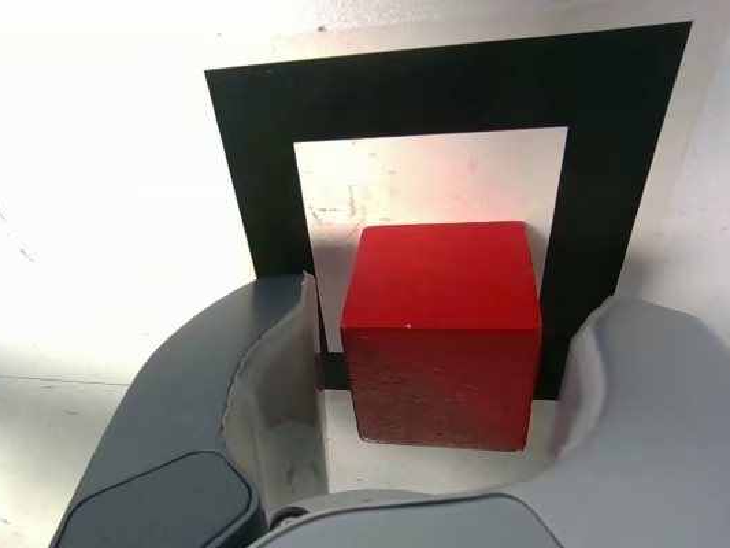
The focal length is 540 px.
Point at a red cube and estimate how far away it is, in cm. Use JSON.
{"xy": [440, 321], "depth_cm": 10.9}
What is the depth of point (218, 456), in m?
0.075
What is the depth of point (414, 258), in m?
0.125
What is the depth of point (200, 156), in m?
0.136
